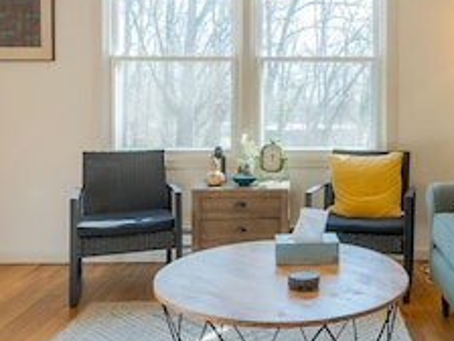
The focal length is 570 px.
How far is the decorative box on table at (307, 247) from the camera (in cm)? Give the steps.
Edge pixels: (274, 250), (339, 249)
Physical span: about 24.4 cm
Span in the image = sqrt((339 - 274)^2 + (250 - 249)^2) = 65 px
Distance = focal length * physical span / span in the image = 570 * 24.4 / 65 = 214.0 cm
